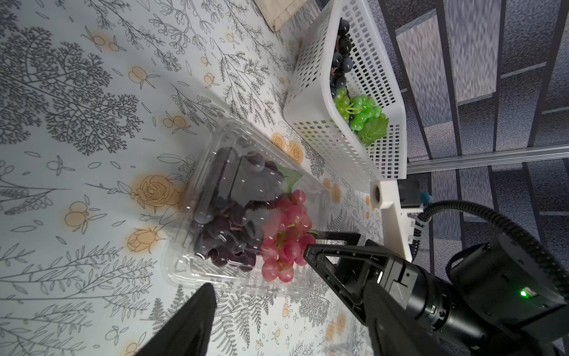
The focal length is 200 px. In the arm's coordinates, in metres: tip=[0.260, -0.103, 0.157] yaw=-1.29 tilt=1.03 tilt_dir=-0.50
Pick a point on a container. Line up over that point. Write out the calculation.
Container: at (246, 209)
Spot straight below the gripper: (172, 254)
Offset right in the image ≈ 0.042 m
Offset up in the image ≈ 0.039 m
Image right, in the arm's axes = (cos(yaw), sin(yaw)) = (cos(-1.29), sin(-1.29)) = (0.277, -0.961)
Image up, in the arm's axes = (-sin(yaw), cos(yaw)) = (0.961, 0.277)
Move = offset right * image right + offset up * image up = 0.042 * (0.277, -0.961) + 0.039 * (0.961, 0.277) = (0.049, -0.030) m
New position = tip + move = (0.260, -0.103) + (0.049, -0.030) = (0.309, -0.133) m
Distance to move = sqrt(0.049^2 + (-0.030)^2) = 0.057 m
Lined up before moving (within 0.02 m)? 0.057 >= 0.02, so no
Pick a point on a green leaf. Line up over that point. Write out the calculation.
Green leaf: at (374, 130)
Spot straight below the gripper: (172, 254)
Offset right in the image ≈ 0.389 m
Offset up in the image ≈ 0.217 m
Image right, in the arm's axes = (cos(yaw), sin(yaw)) = (cos(-1.29), sin(-1.29)) = (0.277, -0.961)
Image up, in the arm's axes = (-sin(yaw), cos(yaw)) = (0.961, 0.277)
Move = offset right * image right + offset up * image up = 0.389 * (0.277, -0.961) + 0.217 * (0.961, 0.277) = (0.316, -0.314) m
New position = tip + move = (0.260, -0.103) + (0.316, -0.314) = (0.576, -0.417) m
Distance to move = sqrt(0.316^2 + (-0.314)^2) = 0.445 m
Lined up before moving (within 0.02 m)? 0.445 >= 0.02, so no
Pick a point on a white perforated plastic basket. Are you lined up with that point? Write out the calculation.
White perforated plastic basket: at (311, 78)
Spot straight below the gripper: (172, 254)
Offset right in the image ≈ 0.119 m
Offset up in the image ≈ 0.197 m
Image right, in the arm's axes = (cos(yaw), sin(yaw)) = (cos(-1.29), sin(-1.29)) = (0.277, -0.961)
Image up, in the arm's axes = (-sin(yaw), cos(yaw)) = (0.961, 0.277)
Move = offset right * image right + offset up * image up = 0.119 * (0.277, -0.961) + 0.197 * (0.961, 0.277) = (0.222, -0.060) m
New position = tip + move = (0.260, -0.103) + (0.222, -0.060) = (0.482, -0.163) m
Distance to move = sqrt(0.222^2 + (-0.060)^2) = 0.230 m
Lined up (within 0.02 m)? 0.230 >= 0.02, so no
